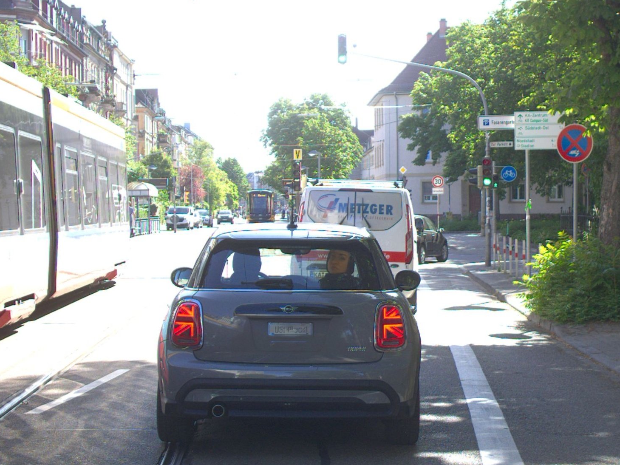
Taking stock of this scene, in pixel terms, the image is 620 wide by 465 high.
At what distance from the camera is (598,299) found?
65.7 feet

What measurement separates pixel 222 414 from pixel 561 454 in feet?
7.47

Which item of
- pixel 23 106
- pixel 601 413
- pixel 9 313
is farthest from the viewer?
pixel 23 106

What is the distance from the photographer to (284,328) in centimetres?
898

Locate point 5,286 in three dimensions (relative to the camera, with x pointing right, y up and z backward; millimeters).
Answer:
(-3343, -593, -16070)

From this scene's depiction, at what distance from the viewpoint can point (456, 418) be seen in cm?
1087

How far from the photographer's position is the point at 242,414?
8.89 m

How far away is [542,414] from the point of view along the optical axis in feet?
37.6

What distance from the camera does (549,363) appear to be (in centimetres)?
1547

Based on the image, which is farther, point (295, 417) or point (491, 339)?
point (491, 339)

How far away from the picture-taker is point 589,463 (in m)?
9.21

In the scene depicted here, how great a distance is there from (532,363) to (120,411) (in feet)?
18.9

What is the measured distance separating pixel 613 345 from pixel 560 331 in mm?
2447

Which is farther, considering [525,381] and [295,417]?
[525,381]

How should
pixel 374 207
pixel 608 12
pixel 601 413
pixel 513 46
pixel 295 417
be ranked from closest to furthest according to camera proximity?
pixel 295 417
pixel 601 413
pixel 608 12
pixel 374 207
pixel 513 46

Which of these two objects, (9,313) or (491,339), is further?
(491,339)

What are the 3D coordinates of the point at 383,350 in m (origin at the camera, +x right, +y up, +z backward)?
(0.43, -0.69, -8.58)

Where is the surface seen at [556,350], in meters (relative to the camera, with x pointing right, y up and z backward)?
(2.92, -1.38, -17.21)

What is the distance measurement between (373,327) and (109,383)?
15.1 ft

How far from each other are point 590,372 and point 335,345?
6.27 meters

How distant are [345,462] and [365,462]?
12 centimetres

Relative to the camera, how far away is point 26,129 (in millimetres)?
17923

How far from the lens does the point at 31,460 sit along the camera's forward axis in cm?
890
